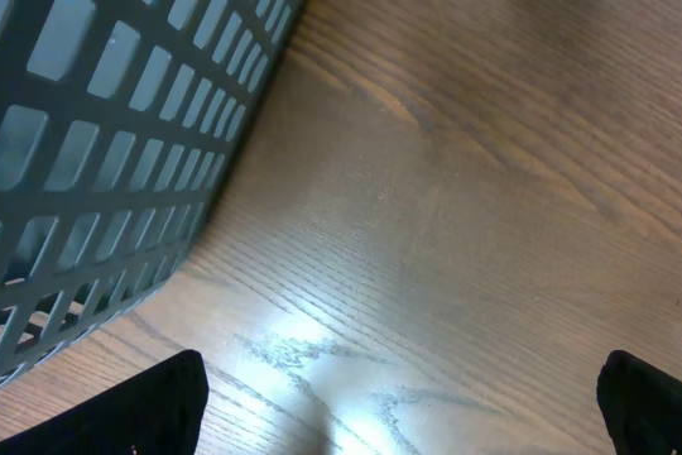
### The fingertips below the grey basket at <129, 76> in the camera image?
Yes.

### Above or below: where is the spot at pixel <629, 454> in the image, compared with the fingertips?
The spot at pixel <629, 454> appears below the fingertips in the image.

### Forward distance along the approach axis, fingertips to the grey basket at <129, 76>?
The grey basket at <129, 76> is 87 mm ahead.

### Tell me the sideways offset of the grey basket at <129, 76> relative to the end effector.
99 mm left, approximately.

